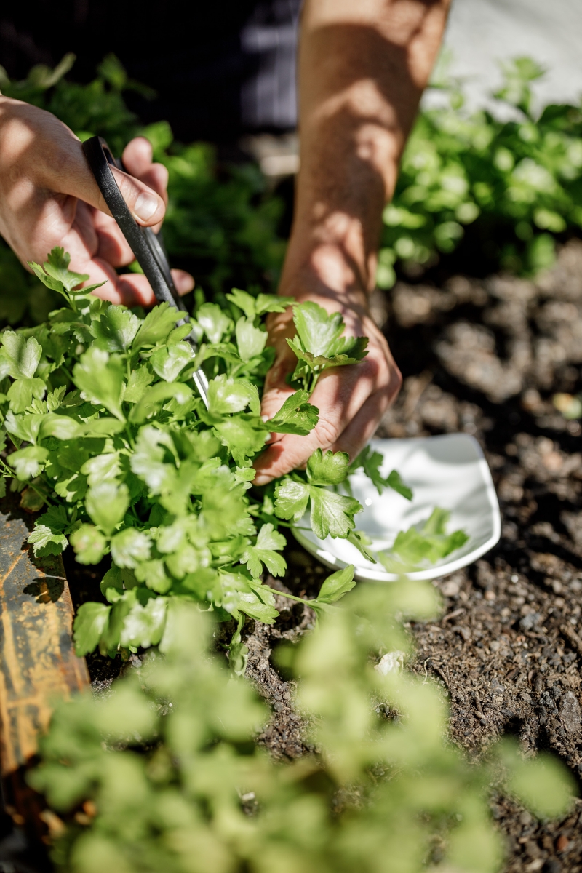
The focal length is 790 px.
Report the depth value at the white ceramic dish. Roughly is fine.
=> 20 inches
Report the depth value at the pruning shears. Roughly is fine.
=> 14 inches
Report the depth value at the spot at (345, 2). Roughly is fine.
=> 22 inches
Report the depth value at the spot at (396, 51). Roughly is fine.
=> 23 inches
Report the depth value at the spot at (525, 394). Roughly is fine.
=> 26 inches
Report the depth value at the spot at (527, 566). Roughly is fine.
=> 20 inches
